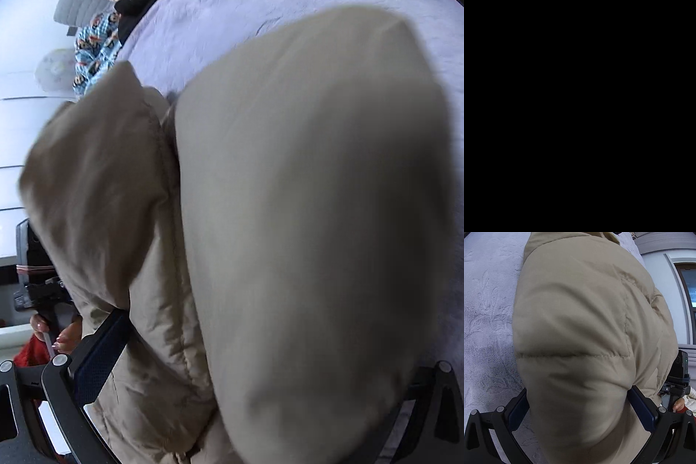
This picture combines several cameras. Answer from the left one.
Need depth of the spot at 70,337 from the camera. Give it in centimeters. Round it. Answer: Looks like 19 cm.
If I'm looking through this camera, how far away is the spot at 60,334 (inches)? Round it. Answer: The camera is 7 in from the spot at 60,334.
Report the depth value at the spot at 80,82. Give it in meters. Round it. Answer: It's 0.58 m away.
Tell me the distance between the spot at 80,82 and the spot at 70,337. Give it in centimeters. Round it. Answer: 88 cm
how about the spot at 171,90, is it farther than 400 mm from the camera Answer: no
